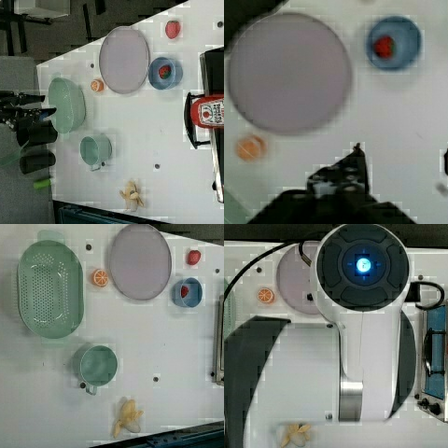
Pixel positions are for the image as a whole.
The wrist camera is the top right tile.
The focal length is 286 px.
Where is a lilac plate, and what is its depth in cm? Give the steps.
Location: (288, 72)
Opposite edges: (227, 73), (351, 73)
Span in pixels = 351 - 227 = 124 px
Actual span ≈ 23.8 cm
Depth = focal length × actual span / span in pixels = 286 × 23.8 / 124 = 54.9 cm
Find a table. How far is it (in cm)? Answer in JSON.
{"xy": [446, 112], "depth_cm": 55.8}
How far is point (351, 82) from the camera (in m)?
0.56
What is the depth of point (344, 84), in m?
0.56
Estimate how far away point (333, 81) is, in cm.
55.4
